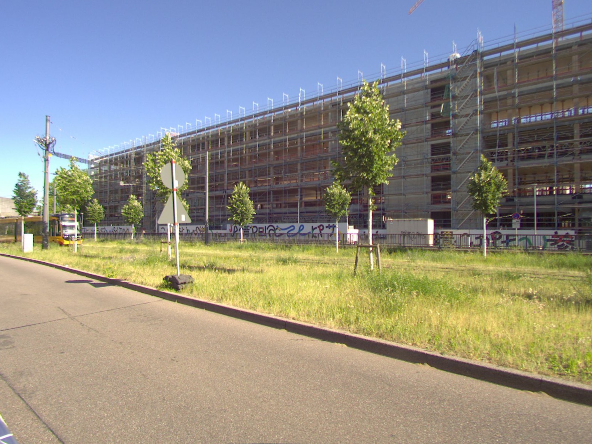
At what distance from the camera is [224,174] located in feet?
215

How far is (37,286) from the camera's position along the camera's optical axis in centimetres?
927

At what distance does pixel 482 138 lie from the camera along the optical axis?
137ft

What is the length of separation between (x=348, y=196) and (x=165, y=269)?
18546 mm

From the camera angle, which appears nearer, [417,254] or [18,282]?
[18,282]

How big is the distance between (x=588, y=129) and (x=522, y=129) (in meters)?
5.52

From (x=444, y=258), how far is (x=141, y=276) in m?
16.0

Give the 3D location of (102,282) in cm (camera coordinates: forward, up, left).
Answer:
(987, -162, 537)

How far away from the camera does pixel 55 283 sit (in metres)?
9.83

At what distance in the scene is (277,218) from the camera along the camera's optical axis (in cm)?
5783

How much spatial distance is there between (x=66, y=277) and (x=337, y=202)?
20.2 m

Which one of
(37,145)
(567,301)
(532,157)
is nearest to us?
(567,301)

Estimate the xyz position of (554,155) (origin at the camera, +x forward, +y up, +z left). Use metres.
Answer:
(36.65, 6.05, -24.17)

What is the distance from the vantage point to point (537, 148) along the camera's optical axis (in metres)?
38.6

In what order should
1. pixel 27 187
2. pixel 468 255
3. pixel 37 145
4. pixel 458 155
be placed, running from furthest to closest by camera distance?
pixel 458 155 → pixel 27 187 → pixel 37 145 → pixel 468 255

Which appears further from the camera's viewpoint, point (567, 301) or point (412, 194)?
point (412, 194)

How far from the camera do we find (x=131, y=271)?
1175cm

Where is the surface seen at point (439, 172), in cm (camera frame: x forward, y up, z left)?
(4261, 538, -1590)

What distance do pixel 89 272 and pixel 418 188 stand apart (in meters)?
40.6

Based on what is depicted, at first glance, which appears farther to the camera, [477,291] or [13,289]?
[13,289]

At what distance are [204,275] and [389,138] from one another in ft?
20.6

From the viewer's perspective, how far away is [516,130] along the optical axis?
1567 inches

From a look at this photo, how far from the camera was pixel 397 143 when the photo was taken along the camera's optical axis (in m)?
10.6
